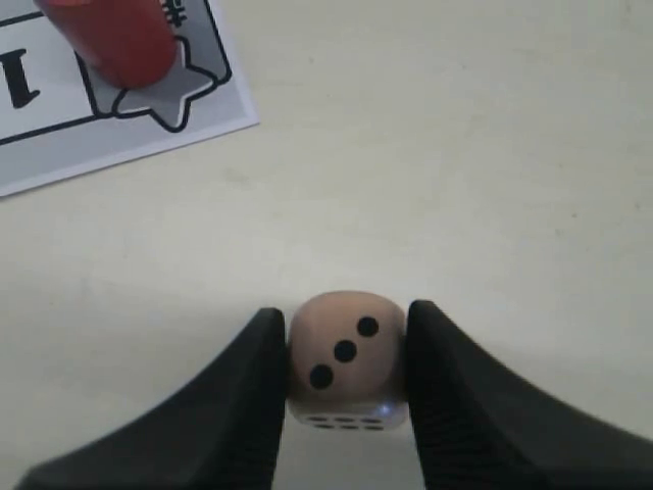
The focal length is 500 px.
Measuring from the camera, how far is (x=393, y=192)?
0.191m

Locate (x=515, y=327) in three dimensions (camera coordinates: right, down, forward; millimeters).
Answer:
(70, 37, 185)

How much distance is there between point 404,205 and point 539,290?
59mm

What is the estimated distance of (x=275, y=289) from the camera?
0.597 ft

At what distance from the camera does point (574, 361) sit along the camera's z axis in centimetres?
18.5

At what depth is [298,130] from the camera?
7.57 inches

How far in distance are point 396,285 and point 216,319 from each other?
66 mm

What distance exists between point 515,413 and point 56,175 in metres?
0.173

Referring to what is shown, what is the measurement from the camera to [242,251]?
0.183m

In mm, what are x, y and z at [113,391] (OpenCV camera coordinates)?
(-72, 57, 173)

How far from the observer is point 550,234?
19.2 centimetres

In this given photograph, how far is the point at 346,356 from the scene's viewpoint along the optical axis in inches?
4.00

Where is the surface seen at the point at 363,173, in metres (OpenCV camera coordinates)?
(0.015, -0.020, 0.191)

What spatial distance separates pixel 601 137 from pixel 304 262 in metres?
0.127

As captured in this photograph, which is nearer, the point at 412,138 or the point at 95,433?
the point at 95,433

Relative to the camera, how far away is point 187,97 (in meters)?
0.191

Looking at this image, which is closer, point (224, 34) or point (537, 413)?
point (537, 413)

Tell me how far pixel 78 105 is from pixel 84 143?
0.015 metres

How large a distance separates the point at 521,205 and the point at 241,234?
107mm

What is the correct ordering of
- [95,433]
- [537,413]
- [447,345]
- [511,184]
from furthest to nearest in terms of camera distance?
1. [511,184]
2. [95,433]
3. [447,345]
4. [537,413]

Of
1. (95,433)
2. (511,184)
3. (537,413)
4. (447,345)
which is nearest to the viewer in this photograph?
(537,413)

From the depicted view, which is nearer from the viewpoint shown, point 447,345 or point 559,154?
point 447,345

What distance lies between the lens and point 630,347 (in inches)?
7.35
